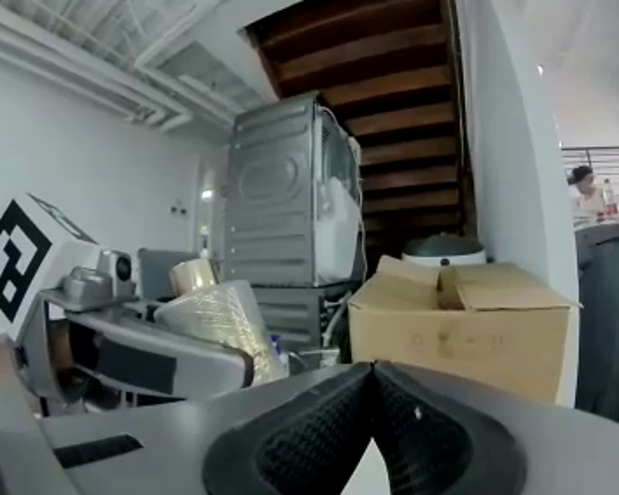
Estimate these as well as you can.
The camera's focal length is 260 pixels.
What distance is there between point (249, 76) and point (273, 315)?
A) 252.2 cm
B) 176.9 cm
B) 176.9 cm
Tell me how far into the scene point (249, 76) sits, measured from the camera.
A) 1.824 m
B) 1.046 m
A) 1.824 m
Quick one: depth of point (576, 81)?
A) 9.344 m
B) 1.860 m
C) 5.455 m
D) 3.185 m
D) 3.185 m
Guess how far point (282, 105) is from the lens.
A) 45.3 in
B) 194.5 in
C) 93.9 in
A) 45.3 in
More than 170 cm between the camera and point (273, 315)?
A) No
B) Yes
A) No
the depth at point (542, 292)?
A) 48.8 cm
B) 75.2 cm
A) 48.8 cm
